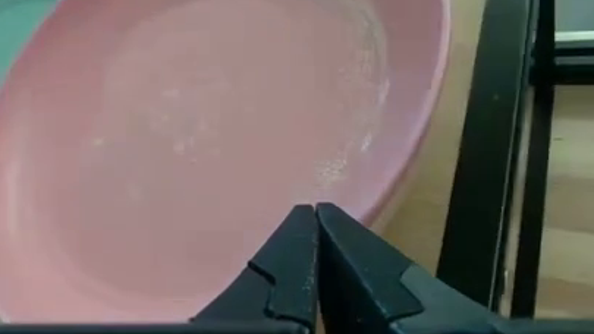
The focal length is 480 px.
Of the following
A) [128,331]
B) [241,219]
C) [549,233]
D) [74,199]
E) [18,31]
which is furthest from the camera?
[18,31]

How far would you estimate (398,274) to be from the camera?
0.237 ft

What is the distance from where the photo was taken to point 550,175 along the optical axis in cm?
28.0

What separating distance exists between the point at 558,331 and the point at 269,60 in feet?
0.538

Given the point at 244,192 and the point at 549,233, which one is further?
the point at 549,233

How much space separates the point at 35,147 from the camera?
0.202 metres

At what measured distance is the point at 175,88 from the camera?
0.200 m

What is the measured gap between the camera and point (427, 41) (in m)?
0.145

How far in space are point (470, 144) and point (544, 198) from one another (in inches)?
6.66

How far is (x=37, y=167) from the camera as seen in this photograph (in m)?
0.197

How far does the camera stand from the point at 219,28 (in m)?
0.205

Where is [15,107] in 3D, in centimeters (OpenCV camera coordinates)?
(-12.5, -2.6, 20.4)

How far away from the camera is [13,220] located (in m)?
0.183

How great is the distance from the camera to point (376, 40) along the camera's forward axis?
0.550 feet

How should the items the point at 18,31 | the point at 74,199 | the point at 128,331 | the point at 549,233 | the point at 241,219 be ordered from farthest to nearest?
the point at 18,31 → the point at 549,233 → the point at 74,199 → the point at 241,219 → the point at 128,331

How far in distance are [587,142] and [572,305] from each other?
9.5cm

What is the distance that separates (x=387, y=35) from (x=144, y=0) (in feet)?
0.408

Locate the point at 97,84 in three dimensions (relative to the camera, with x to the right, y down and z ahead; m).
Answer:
(-0.093, -0.038, 0.215)

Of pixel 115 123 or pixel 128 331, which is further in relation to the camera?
pixel 115 123

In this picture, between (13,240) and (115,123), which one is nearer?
(13,240)

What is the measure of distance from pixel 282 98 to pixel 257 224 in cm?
4.9

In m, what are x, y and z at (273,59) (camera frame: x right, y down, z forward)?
(-0.009, -0.043, 0.187)

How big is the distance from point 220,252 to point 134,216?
0.042 meters
